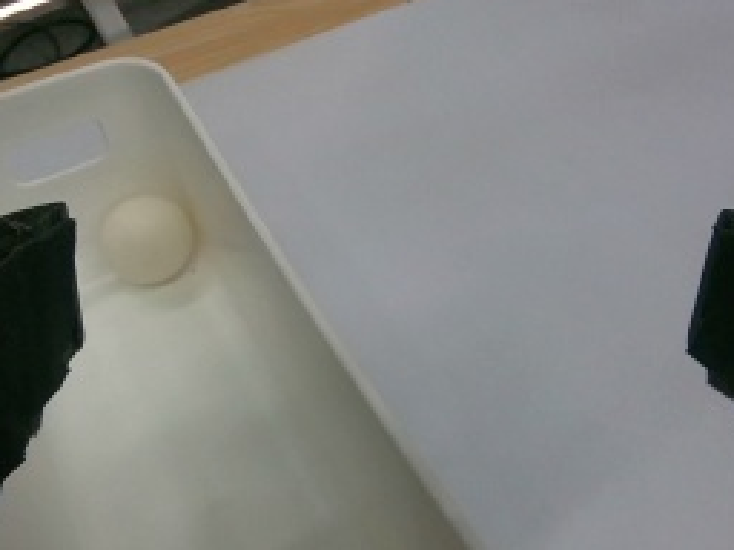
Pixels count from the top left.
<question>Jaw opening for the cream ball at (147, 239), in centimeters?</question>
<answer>3.9 cm</answer>
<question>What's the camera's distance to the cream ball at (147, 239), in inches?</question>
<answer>10.5 in</answer>
